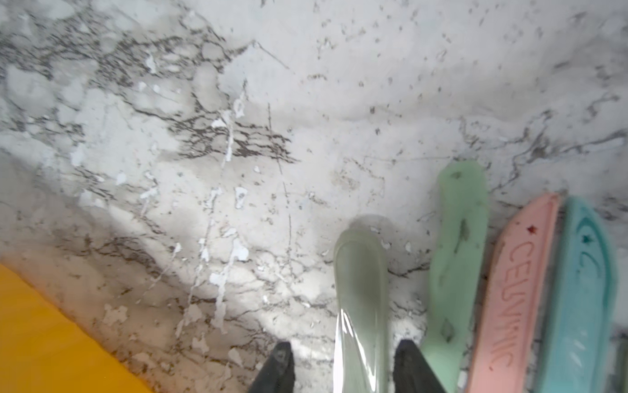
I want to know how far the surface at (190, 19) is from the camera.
~157 millimeters
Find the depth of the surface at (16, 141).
~190 millimeters
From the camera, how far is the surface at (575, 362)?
~109 millimeters
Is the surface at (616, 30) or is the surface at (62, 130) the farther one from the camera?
the surface at (62, 130)
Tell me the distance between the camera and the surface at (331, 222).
~140 millimeters
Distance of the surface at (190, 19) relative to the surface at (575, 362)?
~220 millimeters
